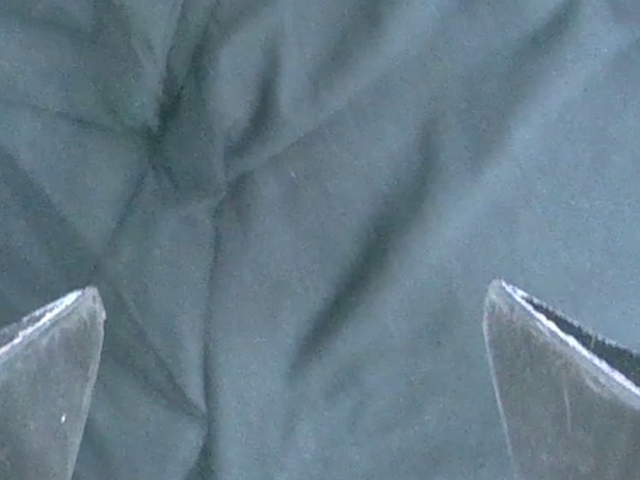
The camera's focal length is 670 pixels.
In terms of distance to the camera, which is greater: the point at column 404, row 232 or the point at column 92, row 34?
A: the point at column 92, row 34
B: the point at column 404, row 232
B
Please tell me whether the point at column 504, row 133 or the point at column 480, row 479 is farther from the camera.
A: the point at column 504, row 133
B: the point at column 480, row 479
B
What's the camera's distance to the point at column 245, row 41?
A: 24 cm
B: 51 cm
A
